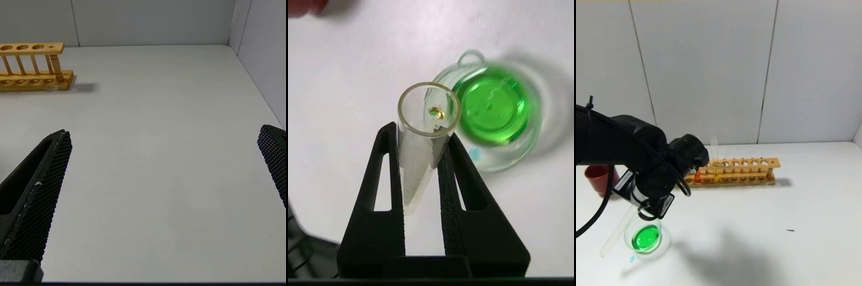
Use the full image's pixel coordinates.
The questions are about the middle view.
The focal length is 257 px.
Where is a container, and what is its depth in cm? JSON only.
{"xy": [501, 163], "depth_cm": 23.8}
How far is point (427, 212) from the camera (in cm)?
31.3
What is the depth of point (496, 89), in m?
0.217
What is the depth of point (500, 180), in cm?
24.4
